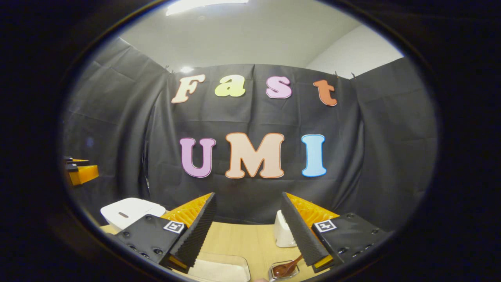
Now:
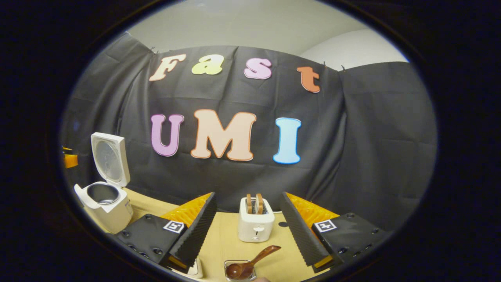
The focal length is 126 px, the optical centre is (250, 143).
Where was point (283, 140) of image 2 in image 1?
[310, 155]
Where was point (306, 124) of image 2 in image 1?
[329, 138]
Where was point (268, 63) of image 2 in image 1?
[287, 81]
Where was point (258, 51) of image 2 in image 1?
[274, 69]
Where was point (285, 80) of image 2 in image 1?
[305, 96]
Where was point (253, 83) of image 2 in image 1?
[276, 103]
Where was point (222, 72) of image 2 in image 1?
[246, 93]
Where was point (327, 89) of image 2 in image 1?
[342, 100]
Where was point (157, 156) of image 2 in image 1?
[190, 177]
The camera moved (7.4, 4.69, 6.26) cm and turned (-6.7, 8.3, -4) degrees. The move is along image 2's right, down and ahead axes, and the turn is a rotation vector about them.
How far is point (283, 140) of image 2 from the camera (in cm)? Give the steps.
In image 1: (310, 155)
Lens distortion: small
Without the rotation = (310, 155) rotated by (6.7, -8.3, 4) degrees = (288, 143)
Parallax in x = 288 - 283 = 5 px, too small to triangulate
Depth by eye ≈ 76.5 cm
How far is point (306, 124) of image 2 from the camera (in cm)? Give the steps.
In image 1: (329, 138)
Lens distortion: too large to triangulate
Depth by eye ≈ 78.7 cm
